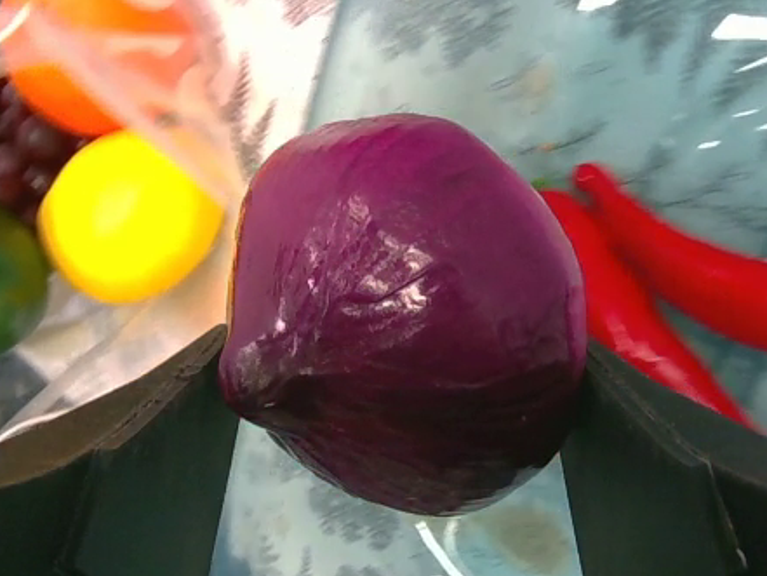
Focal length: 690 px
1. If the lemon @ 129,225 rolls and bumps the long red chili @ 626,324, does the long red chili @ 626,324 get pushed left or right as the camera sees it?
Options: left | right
right
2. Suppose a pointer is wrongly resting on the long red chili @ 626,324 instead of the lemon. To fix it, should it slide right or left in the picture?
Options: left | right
left
